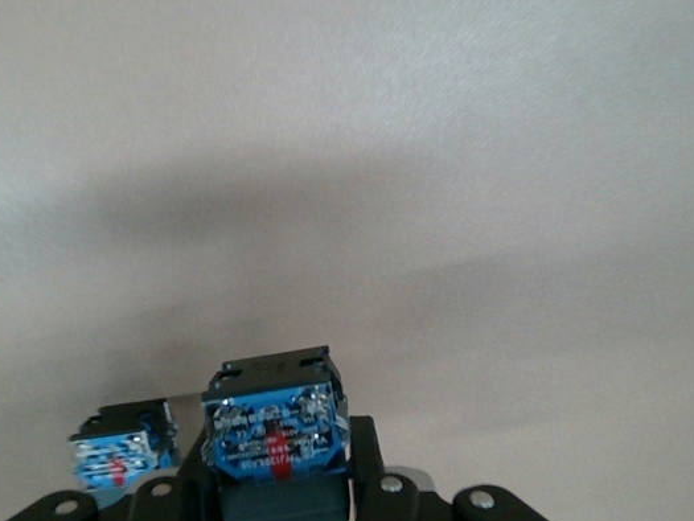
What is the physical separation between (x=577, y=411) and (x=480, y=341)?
0.186 ft

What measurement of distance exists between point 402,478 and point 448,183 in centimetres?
12.6

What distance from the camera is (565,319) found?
0.225 metres

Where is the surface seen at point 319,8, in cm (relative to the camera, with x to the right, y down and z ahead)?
(-1.1, -9.7, 19.4)

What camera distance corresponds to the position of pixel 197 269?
219 millimetres

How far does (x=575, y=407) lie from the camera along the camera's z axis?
0.235m

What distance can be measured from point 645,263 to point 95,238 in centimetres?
23.4

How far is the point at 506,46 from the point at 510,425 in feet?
0.533

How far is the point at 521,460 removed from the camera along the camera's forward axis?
241 millimetres

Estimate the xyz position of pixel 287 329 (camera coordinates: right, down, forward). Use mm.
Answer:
(-26, 31, 225)

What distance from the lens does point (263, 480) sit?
0.128 m

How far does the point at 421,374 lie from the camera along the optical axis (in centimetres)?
23.1

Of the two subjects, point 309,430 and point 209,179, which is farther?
point 209,179

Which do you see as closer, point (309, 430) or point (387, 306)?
point (309, 430)

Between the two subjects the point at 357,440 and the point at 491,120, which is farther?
the point at 491,120

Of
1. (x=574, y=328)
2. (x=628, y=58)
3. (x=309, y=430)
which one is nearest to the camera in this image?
(x=309, y=430)

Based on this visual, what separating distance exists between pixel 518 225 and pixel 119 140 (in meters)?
0.169

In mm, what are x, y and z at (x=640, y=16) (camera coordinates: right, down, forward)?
(111, -92, 196)

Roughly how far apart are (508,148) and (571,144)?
0.083ft

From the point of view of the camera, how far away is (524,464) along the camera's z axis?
0.242m

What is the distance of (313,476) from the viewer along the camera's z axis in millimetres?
129

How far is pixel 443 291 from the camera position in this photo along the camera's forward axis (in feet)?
0.727

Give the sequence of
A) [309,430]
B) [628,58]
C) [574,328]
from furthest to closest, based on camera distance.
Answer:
[574,328]
[628,58]
[309,430]
